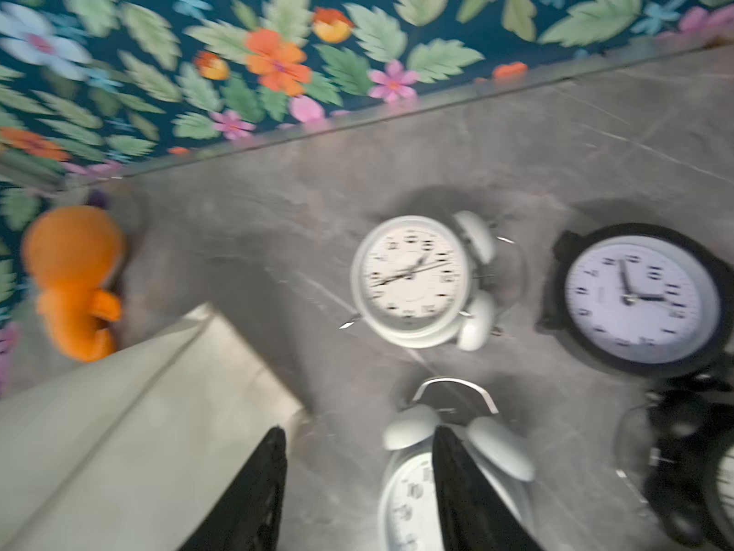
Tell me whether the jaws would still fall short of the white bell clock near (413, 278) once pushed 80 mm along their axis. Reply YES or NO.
YES
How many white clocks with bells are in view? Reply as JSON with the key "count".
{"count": 2}
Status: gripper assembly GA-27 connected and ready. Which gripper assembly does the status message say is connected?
The connected gripper assembly is GA-27.
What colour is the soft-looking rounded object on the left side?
Orange
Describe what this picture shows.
Several alarm clocks, an orange plush-looking object and a pale cloth or bag lie on a grey surface beside a floral-patterned border, with dark gripper fingers at the bottom edge.
